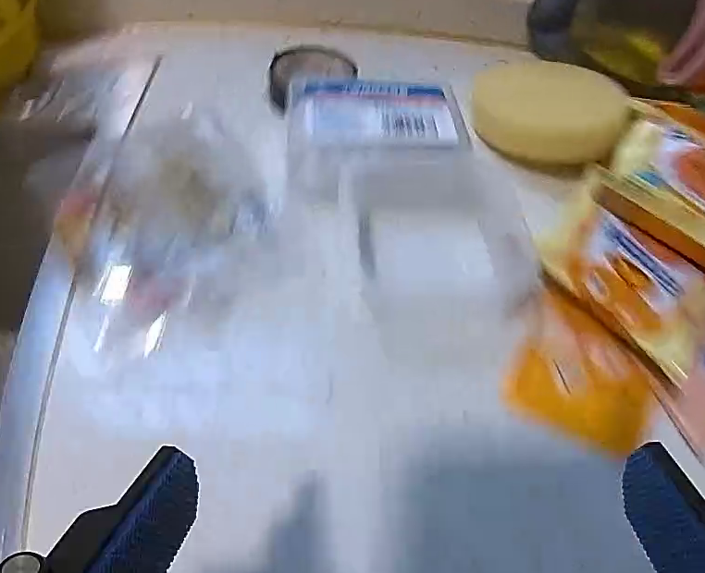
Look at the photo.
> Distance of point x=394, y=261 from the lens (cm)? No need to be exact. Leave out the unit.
25
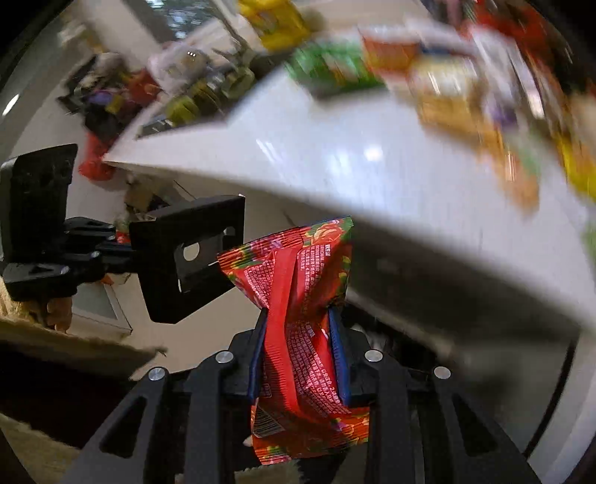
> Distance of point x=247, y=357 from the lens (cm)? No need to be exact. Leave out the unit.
8
